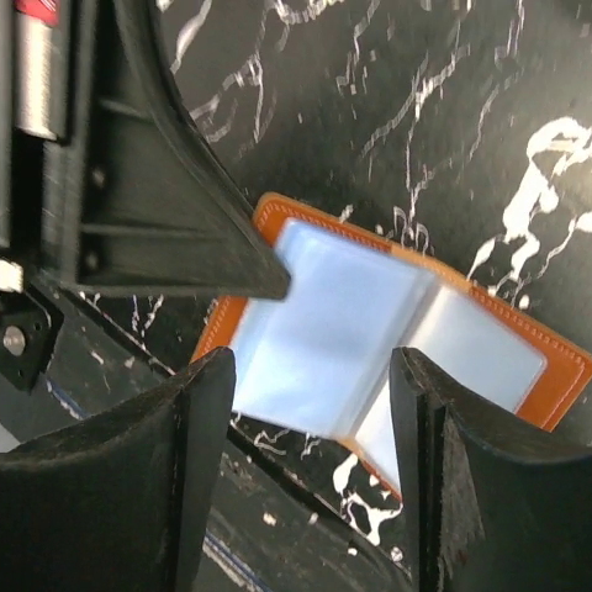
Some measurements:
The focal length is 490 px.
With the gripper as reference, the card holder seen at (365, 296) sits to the right.
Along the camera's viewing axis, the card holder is 21 cm out.
